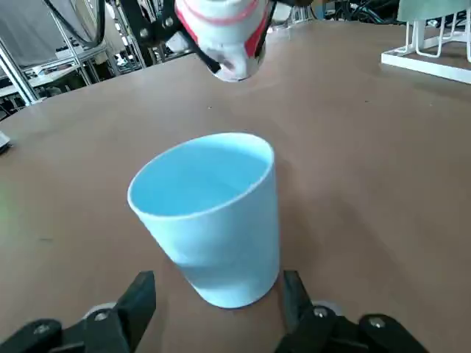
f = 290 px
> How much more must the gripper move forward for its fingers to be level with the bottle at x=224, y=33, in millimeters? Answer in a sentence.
Projected onto the approach axis, the distance from the fingertips to the bottle at x=224, y=33 comes to 55 mm.
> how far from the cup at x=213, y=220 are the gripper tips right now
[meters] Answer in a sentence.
The straight-line distance between the gripper tips and the cup at x=213, y=220 is 0.055 m.
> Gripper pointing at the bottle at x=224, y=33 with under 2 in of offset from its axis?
No
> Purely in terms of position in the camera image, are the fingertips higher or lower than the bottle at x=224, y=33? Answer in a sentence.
The fingertips are lower in the camera image.
